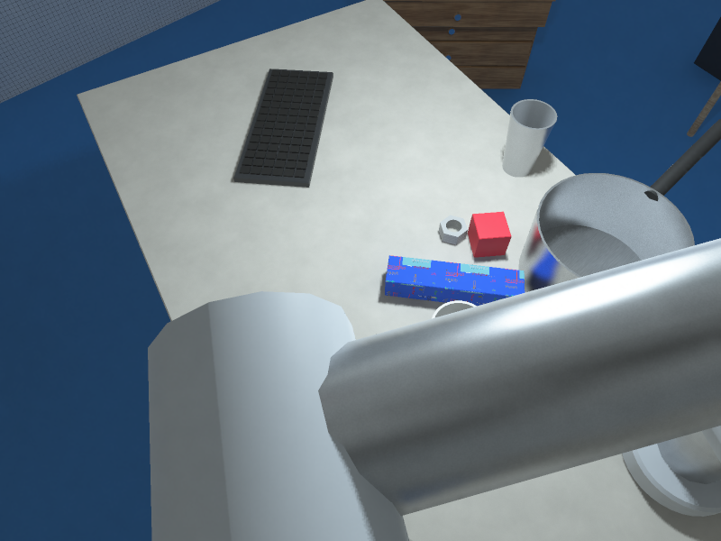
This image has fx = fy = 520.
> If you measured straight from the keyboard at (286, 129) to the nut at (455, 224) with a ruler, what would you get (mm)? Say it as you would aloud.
three hundred sixty millimetres
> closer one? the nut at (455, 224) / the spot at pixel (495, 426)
the spot at pixel (495, 426)
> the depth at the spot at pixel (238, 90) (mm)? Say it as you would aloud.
one thousand thirty-seven millimetres
